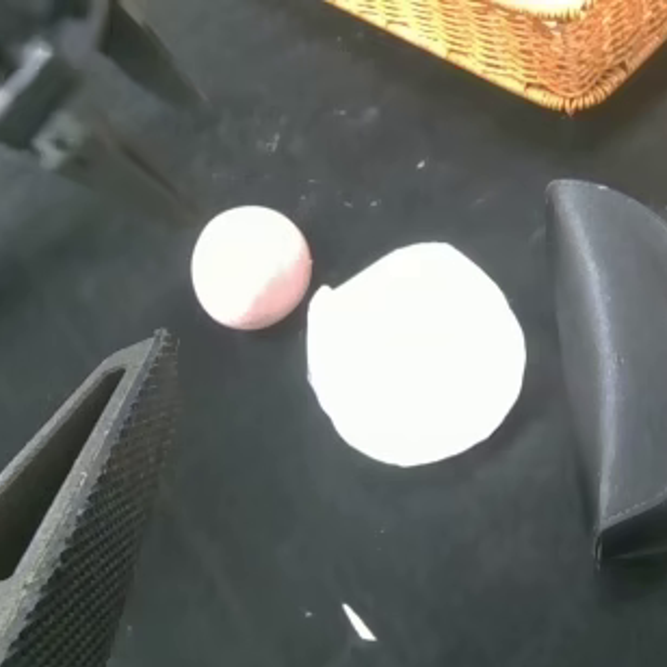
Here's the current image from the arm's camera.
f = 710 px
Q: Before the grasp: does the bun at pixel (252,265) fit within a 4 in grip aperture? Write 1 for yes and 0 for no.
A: 1
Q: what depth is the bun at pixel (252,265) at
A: About 14.8 in from the camera.
